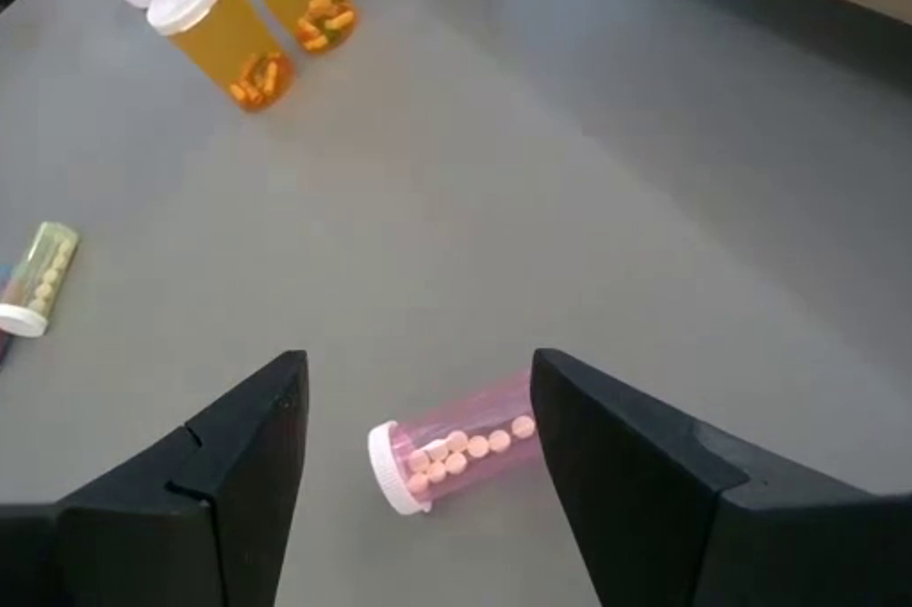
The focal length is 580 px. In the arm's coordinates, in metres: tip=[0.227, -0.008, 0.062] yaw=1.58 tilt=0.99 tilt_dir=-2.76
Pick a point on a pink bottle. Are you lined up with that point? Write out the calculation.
Pink bottle: pixel (456, 445)
Going straight down, the gripper lands at: (550, 471)
Gap right in the image ~ -0.023 m
Gap up in the image ~ 0.006 m
Image right, in the arm's axes = (cos(yaw), sin(yaw)) = (cos(1.58), sin(1.58)) = (-0.009, 1.000)
Image up, in the arm's axes = (-sin(yaw), cos(yaw)) = (-1.000, -0.009)
Move = gap right * image right + gap up * image up = -0.023 * (-0.009, 1.000) + 0.006 * (-1.000, -0.009) = (-0.006, -0.023) m
Goal = tip + move = (0.227, -0.008) + (-0.006, -0.023) = (0.221, -0.031) m
Length of the move = sqrt((-0.006)**2 + (-0.023)**2) = 0.024 m
Lined up (within 0.02 m)? 0.024 >= 0.02, so no
